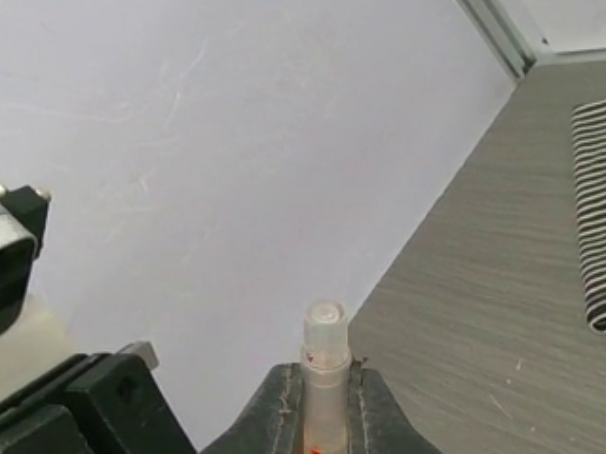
I want the depth gap: how far behind the surface at (105, 420) is the surface at (139, 149)?
55.2 centimetres
the camera and the surface at (350, 316) more than 40 centimetres apart?
yes
Please compute the straight-line distance between the surface at (139, 149) and the surface at (105, 420).
57.7 centimetres
distance from camera to the surface at (59, 257)?
72.9 centimetres
